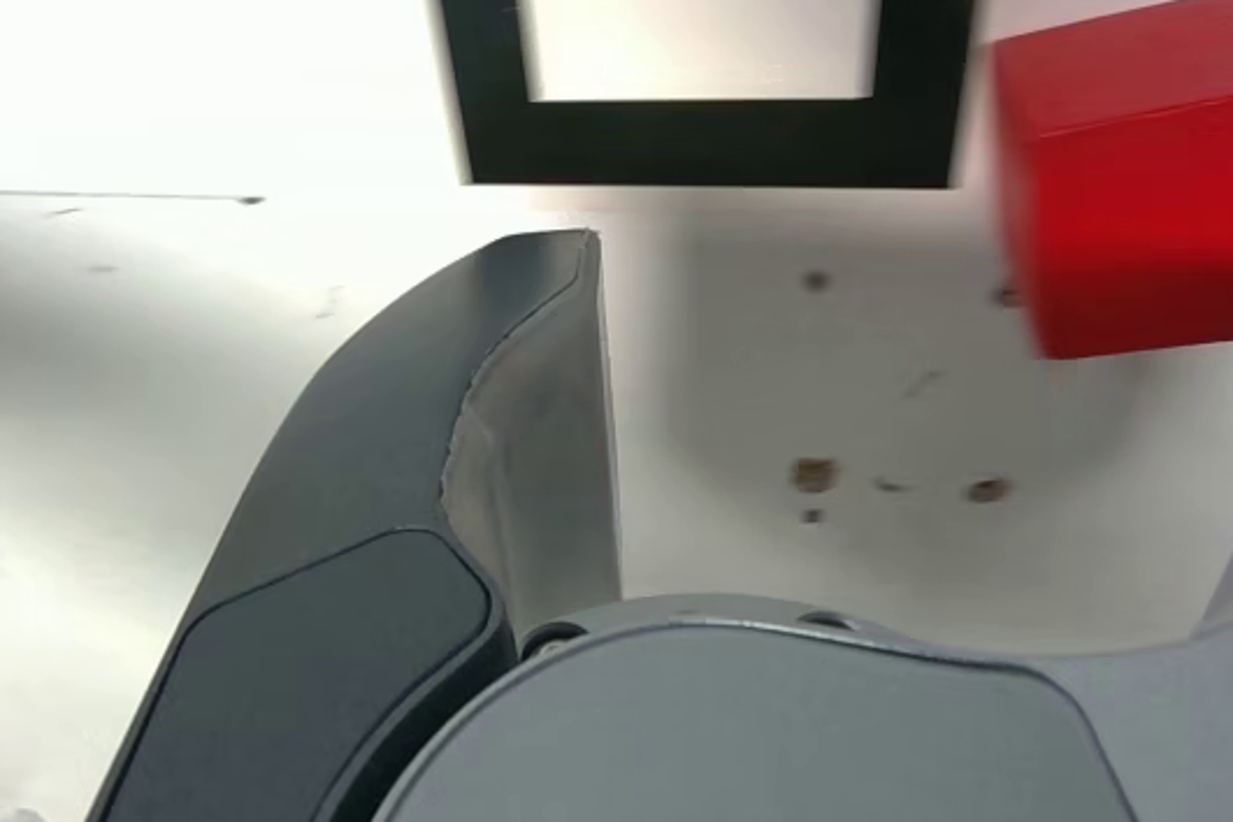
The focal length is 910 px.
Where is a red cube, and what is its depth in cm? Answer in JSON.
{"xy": [1164, 172], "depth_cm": 12.0}
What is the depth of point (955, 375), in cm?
19.4
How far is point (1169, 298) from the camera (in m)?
0.13
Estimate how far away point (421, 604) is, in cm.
6.9
